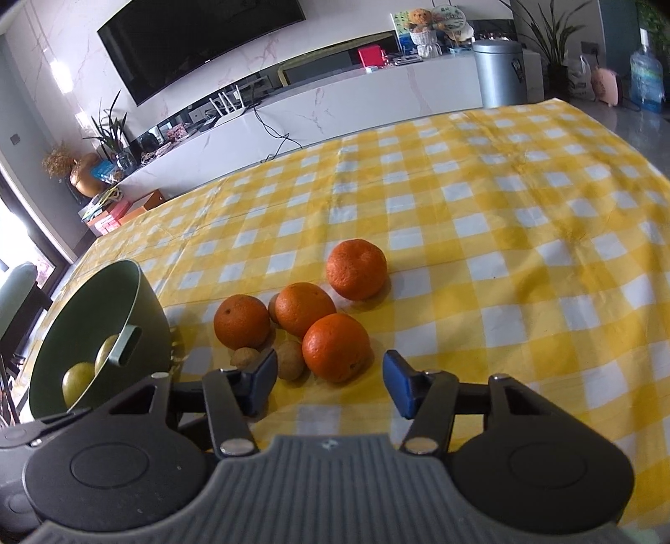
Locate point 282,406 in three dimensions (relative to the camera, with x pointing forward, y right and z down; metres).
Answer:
(0.205, -0.033, 0.087)

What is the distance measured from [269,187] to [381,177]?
176 mm

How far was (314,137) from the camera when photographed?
159.0cm

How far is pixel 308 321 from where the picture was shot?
0.700 feet

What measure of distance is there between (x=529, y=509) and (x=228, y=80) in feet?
6.815

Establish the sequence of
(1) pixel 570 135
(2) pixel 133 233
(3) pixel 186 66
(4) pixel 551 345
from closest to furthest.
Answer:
(4) pixel 551 345 < (1) pixel 570 135 < (2) pixel 133 233 < (3) pixel 186 66

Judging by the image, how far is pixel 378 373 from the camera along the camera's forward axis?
19.8 centimetres

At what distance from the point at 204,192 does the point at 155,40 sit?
1.629 metres

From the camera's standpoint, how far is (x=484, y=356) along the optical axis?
178 mm

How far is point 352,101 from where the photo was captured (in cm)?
143.4

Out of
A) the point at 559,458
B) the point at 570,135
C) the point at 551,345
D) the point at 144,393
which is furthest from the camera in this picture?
the point at 570,135

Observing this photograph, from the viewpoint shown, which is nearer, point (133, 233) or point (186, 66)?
point (133, 233)

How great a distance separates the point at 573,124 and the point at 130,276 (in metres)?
0.626

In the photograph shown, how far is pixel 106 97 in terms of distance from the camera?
148.9cm

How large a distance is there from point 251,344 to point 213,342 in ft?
0.190

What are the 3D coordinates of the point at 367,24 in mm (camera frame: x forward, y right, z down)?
(1289, 208, -1417)

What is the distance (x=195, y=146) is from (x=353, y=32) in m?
1.131

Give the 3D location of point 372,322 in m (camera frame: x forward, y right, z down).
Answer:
(0.230, 0.031, 0.030)

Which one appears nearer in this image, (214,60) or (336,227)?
(336,227)

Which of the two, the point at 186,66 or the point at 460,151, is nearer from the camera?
the point at 460,151

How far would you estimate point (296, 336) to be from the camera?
224 mm

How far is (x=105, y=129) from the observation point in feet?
5.375

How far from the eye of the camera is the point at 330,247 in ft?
0.998
